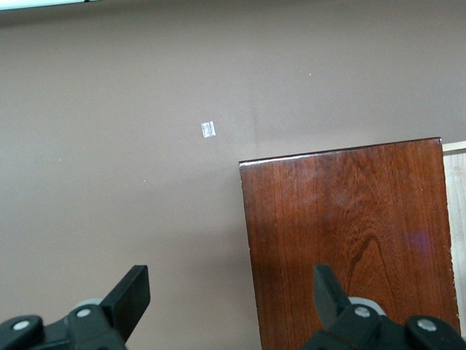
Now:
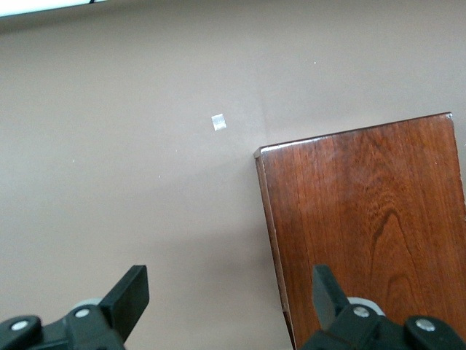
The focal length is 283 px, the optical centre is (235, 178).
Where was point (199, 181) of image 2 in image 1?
[185, 188]
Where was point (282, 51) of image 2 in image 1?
[277, 61]
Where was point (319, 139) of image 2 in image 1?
[300, 157]
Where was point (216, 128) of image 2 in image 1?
[205, 136]
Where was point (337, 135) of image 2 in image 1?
[319, 154]
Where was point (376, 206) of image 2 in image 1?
[356, 231]
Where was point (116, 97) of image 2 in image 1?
[106, 98]
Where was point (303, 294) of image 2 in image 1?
[275, 317]
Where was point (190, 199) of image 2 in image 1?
[174, 206]
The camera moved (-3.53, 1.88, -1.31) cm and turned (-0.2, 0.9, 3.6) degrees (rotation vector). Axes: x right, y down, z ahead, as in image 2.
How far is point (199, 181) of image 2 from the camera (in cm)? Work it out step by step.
Match in image 1: (185, 188)
Lens distortion: small
Corrected for the turn = (185, 188) rotated by (0.2, -0.9, -3.6) degrees = (181, 190)
Parallax in x = 181 − 199 = -18 px
Pixels from centre = 181 − 235 = -54 px
Depth = (focal length × move right − pixels from centre × move ahead) / parallax = (283 × (-3.53) − (-54) × (-1.31)) / (-18) = (-998.99 − 70.74) / (-18) = -1069.73 / (-18) = 59.4 cm
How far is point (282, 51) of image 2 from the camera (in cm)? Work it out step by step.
Match in image 1: (277, 61)
Lens distortion: small
Corrected for the turn = (277, 61) rotated by (0.2, -0.9, -3.6) degrees = (265, 58)
Parallax in x = 265 − 282 = -17 px
Pixels from centre = 265 − 235 = 30 px
Depth = (focal length × move right − pixels from centre × move ahead) / parallax = (283 × (-3.53) − 30 × (-1.31)) / (-17) = (-998.99 − (-39.3)) / (-17) = -959.69 / (-17) = 56.5 cm
